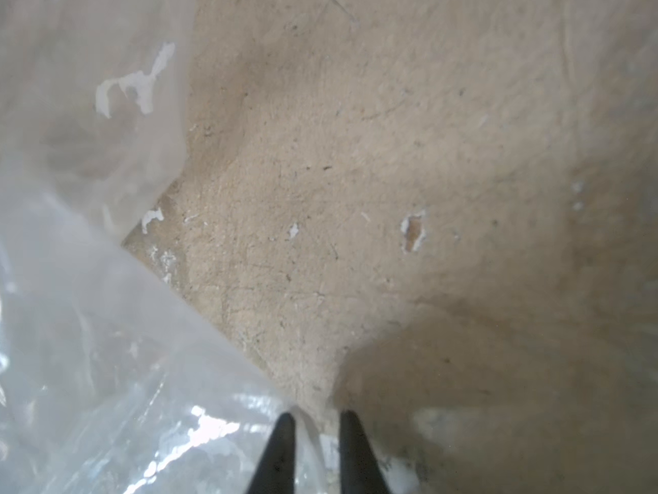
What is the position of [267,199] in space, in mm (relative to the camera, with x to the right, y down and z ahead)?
(-21, -15, 114)

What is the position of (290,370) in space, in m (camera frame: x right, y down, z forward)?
(-0.013, 0.038, 0.115)

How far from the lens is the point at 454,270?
8.9cm

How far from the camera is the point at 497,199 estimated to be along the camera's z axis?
0.272 feet

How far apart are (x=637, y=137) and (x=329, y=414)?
100 millimetres

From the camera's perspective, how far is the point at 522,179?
0.08 m

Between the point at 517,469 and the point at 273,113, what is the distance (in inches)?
4.44

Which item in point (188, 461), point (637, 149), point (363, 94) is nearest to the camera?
point (637, 149)

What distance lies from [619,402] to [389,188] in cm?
6.6

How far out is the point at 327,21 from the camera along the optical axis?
100mm

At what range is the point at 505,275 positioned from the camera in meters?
0.08

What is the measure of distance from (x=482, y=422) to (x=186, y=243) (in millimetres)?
114

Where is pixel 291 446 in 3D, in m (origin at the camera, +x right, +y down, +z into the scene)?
(-0.009, 0.044, 0.081)

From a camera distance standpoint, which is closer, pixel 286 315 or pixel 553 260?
pixel 553 260

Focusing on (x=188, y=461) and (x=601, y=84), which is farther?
(x=188, y=461)

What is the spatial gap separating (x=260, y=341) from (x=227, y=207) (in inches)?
1.83

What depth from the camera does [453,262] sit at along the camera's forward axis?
88 mm

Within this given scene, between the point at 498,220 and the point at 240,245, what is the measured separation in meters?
0.08

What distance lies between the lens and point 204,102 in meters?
0.12

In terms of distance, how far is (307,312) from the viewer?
0.360 feet

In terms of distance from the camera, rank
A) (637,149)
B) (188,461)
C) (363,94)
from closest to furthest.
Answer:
1. (637,149)
2. (363,94)
3. (188,461)

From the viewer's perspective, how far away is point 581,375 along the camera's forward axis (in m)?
0.08
